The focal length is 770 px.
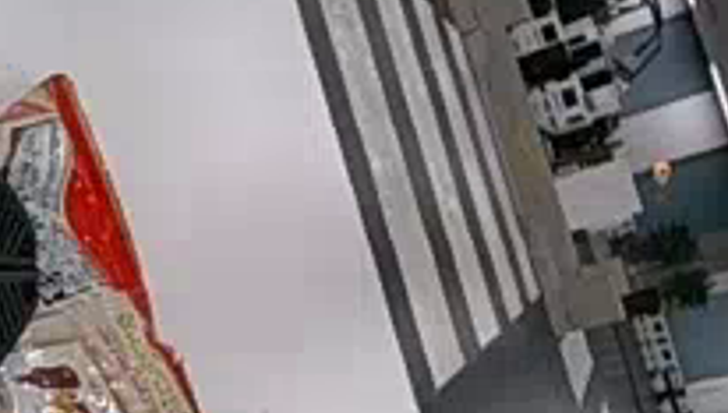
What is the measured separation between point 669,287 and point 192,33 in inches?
587.41

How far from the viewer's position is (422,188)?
381.0 centimetres

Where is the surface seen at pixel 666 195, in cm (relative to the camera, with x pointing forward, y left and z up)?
(1426.6, -525.0, 15.1)

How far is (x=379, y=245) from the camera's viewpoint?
9.770ft

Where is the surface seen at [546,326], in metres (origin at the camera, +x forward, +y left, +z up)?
(6.007, -1.365, -0.928)

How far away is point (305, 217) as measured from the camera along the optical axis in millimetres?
465

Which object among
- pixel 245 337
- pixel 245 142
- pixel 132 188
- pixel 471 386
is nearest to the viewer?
pixel 132 188

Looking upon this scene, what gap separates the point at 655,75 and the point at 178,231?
49.719 feet

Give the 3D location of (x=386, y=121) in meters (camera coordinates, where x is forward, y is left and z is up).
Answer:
(3.588, -0.090, 0.382)

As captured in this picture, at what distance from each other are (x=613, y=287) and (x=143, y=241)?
6.603 metres

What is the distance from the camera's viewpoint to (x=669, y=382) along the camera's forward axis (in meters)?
14.084

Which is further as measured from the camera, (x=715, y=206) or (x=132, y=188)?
(x=715, y=206)

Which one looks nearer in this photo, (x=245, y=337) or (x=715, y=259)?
(x=245, y=337)

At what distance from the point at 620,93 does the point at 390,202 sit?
729.6cm

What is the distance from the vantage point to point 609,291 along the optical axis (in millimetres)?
6468

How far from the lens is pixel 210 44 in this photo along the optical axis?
42.1cm

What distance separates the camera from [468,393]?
3505mm

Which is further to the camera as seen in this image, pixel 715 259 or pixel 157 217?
pixel 715 259

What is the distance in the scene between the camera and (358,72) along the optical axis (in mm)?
3412

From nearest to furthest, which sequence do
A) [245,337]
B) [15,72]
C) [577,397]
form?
[15,72] < [245,337] < [577,397]

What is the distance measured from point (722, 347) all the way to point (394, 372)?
14907 millimetres

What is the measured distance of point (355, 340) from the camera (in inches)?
18.83

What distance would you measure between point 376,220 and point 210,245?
2.671 meters
